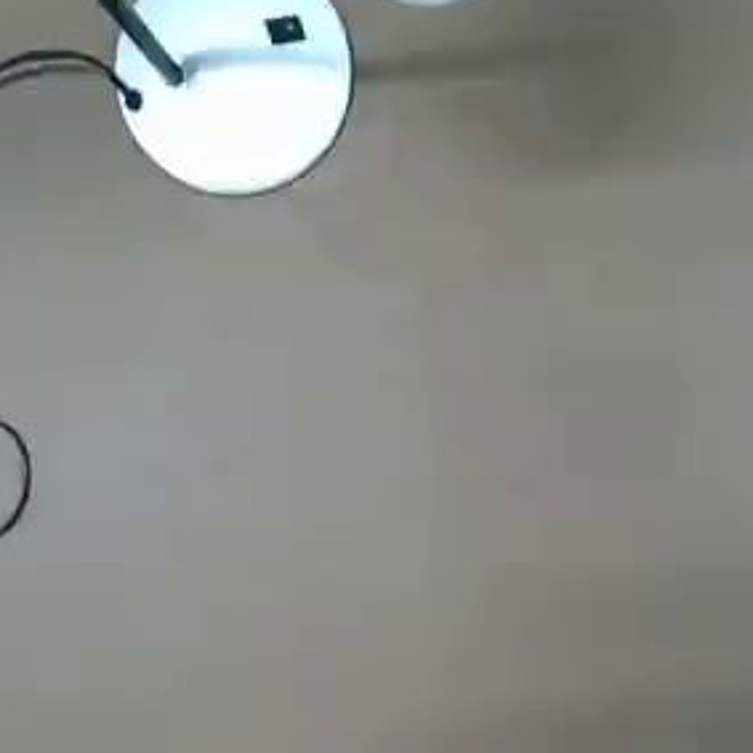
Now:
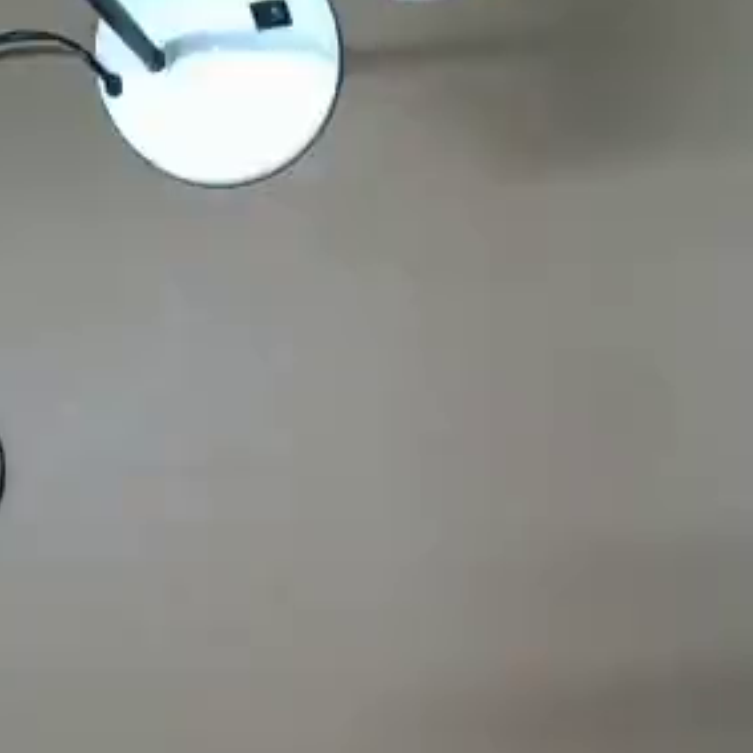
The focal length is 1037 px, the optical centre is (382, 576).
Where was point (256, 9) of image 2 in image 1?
[271, 25]
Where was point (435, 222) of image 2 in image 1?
[445, 227]
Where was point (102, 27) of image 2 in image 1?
[123, 44]
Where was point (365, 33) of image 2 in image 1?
[376, 46]
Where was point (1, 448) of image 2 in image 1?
[26, 453]
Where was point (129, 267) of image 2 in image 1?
[149, 275]
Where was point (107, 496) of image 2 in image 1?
[130, 497]
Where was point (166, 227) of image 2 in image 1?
[185, 236]
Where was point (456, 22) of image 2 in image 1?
[463, 36]
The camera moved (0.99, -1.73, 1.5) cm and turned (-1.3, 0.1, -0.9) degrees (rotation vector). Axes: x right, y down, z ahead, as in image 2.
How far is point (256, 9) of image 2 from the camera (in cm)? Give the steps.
Same point in image 1: (271, 25)
Lens distortion: small
With the camera's turn undone = (271, 25) rotated by (1.3, -0.1, 0.9) degrees = (277, -7)
Shift in x = 277 - 256 = 21 px
Pixels from centre = 277 - 382 = -105 px
Depth = (focal length * move right - pixels from centre * move ahead) / shift = (1037 * 0.99 - (-105) * 1.5) / 21 = (1026.63 - (-157.5)) / 21 = 1184.13 / 21 = 56.4 cm
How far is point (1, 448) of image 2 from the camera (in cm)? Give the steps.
Same point in image 1: (26, 453)
Lens distortion: small
With the camera's turn undone = (26, 453) rotated by (1.3, -0.1, 0.9) degrees = (25, 423)
Shift in y = 423 - 448 = -25 px
Pixels from centre = 423 - 576 = -153 px
Depth = (focal length * move down - pixels from centre * move ahead) / shift = (1037 * (-1.73) - (-153) * 1.5) / (-25) = (-1794.01 - (-229.5)) / (-25) = -1564.51 / (-25) = 62.6 cm
